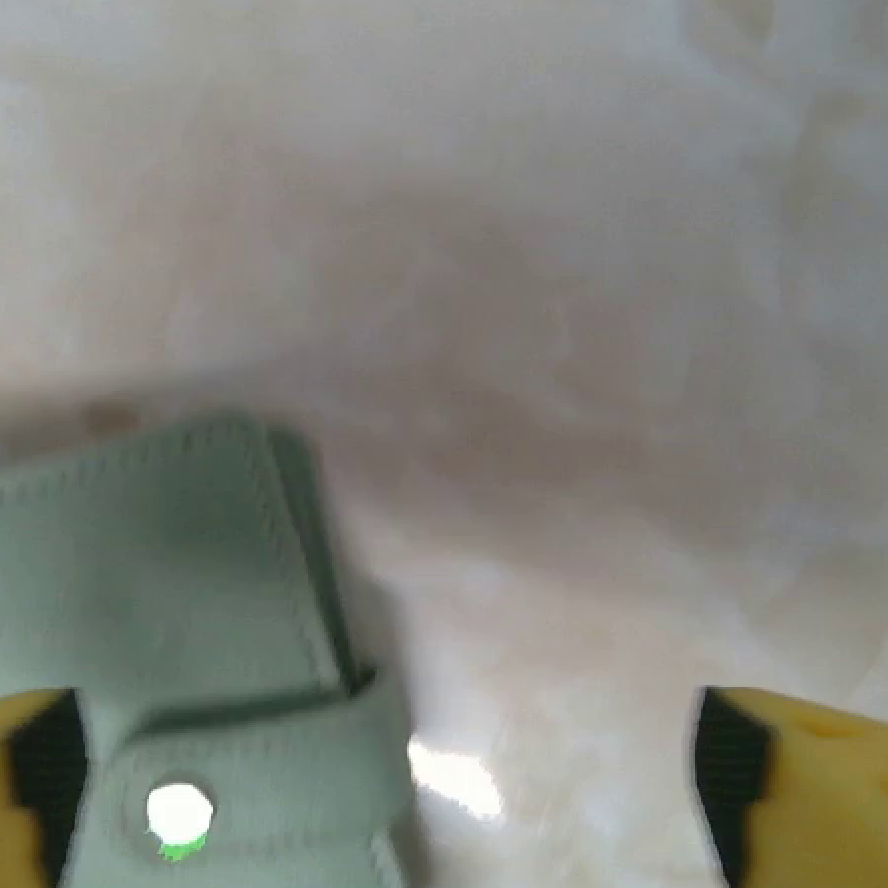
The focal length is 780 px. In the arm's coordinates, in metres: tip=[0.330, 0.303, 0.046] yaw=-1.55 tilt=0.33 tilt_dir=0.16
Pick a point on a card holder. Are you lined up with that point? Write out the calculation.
Card holder: at (70, 565)
Where the gripper would land: (401, 617)
Error right in the picture ≈ -0.051 m
Error up in the picture ≈ 0.012 m
Picture right, in the arm's axes = (cos(yaw), sin(yaw)) = (cos(-1.55), sin(-1.55)) = (0.021, -1.000)
Picture up, in the arm's axes = (-sin(yaw), cos(yaw)) = (1.000, 0.021)
Move = error right · picture right + error up · picture up = -0.051 · (0.021, -1.000) + 0.012 · (1.000, 0.021) = (0.011, 0.051) m
Target = tip + move = (0.330, 0.303) + (0.011, 0.051) = (0.341, 0.354) m
Length of the move = √(0.011² + 0.051²) = 0.052 m
Lined up (within 0.02 m)? 0.052 ≥ 0.02, so no
